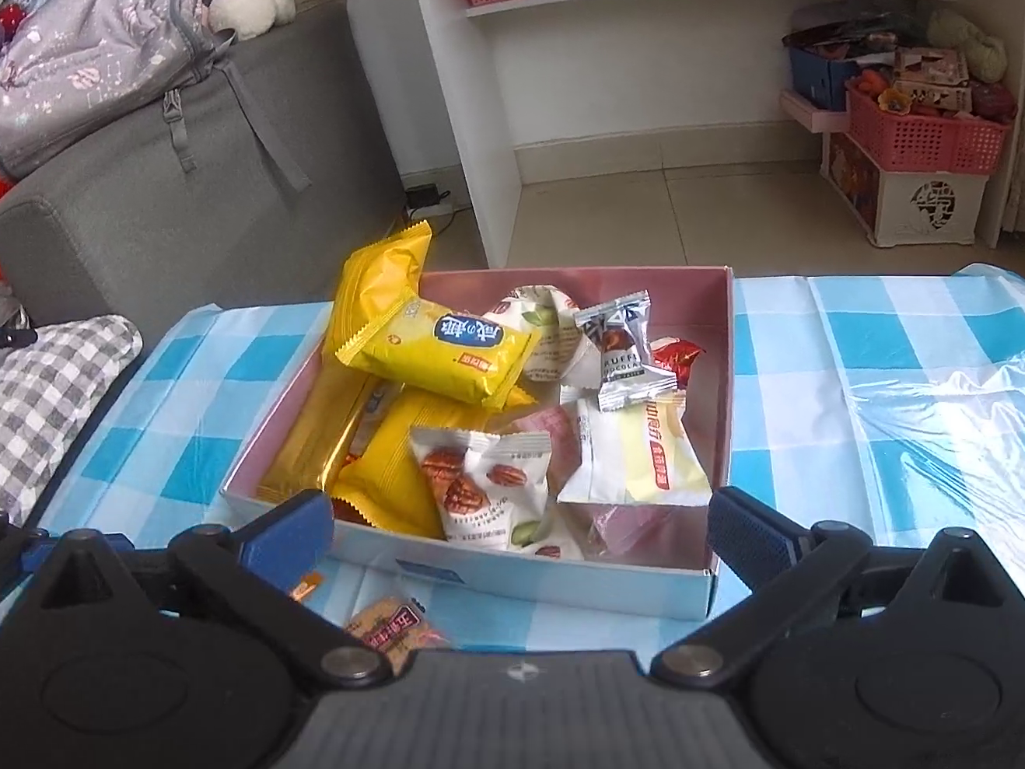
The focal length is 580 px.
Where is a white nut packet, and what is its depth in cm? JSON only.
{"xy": [488, 480], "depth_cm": 23.2}
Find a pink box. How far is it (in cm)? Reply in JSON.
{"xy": [690, 302], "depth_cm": 34.3}
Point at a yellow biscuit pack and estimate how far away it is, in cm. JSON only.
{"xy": [453, 354], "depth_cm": 27.3}
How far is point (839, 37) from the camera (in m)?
0.856
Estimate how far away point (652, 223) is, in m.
1.088
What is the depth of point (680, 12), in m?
1.006
